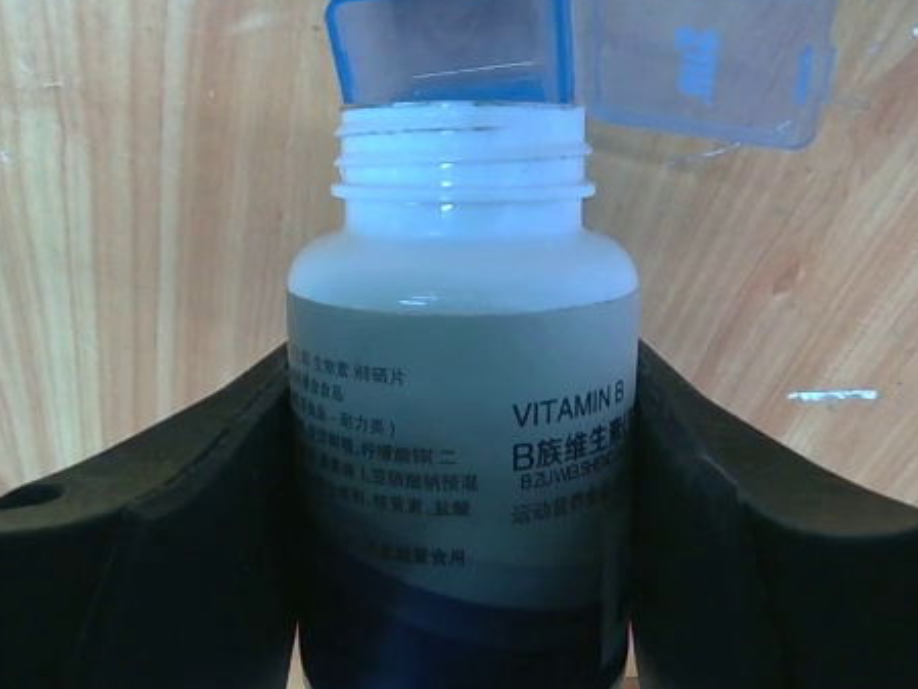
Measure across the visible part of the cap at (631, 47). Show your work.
True size ~ 7.8 cm
Opposite edges: (327, 24), (832, 63)
Size in the image = sqrt((832 - 327)**2 + (63 - 24)**2) = 507 px
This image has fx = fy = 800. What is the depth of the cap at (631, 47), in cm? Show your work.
Distance from the camera = focal length * true size / size in the image = 800 * 7.8 / 507 = 12.3 cm
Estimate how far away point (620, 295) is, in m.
0.102
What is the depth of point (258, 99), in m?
0.156
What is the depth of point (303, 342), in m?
0.101
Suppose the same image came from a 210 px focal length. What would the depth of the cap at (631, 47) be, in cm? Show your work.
Distance from the camera = focal length * true size / size in the image = 210 * 7.8 / 507 = 3.2 cm
